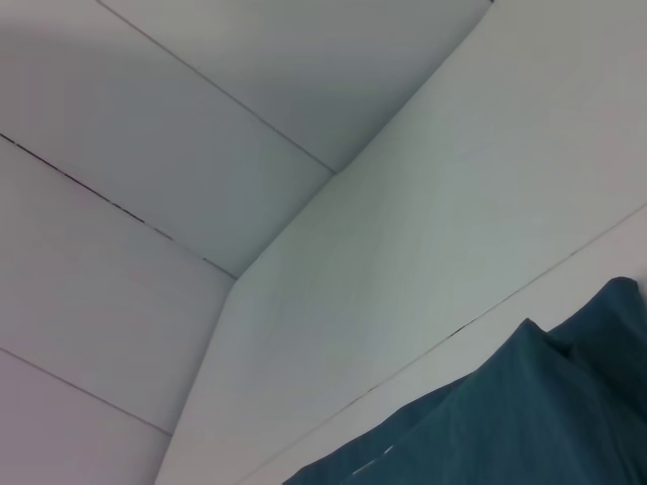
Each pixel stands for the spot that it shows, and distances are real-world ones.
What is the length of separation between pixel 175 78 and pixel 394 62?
0.364 meters

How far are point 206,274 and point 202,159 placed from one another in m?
0.270

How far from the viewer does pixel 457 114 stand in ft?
2.551

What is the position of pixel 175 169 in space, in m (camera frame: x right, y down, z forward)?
(-0.287, -0.141, 1.144)

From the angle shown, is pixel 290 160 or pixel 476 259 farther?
pixel 290 160

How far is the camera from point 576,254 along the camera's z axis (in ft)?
1.400

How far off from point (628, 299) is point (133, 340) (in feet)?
3.057

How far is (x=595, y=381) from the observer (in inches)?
13.16

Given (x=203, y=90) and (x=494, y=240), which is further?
(x=203, y=90)

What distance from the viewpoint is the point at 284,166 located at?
111.5cm

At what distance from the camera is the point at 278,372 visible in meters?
0.787

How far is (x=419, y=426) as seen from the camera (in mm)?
451

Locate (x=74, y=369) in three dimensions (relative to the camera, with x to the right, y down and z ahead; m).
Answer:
(-0.423, 0.207, 1.024)

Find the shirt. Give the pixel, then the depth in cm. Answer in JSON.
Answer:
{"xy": [526, 425], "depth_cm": 35.5}

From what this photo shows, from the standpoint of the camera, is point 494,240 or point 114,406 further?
point 114,406

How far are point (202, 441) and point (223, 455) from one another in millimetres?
120

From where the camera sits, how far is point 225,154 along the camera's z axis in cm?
111.2

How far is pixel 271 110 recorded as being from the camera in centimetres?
104.7
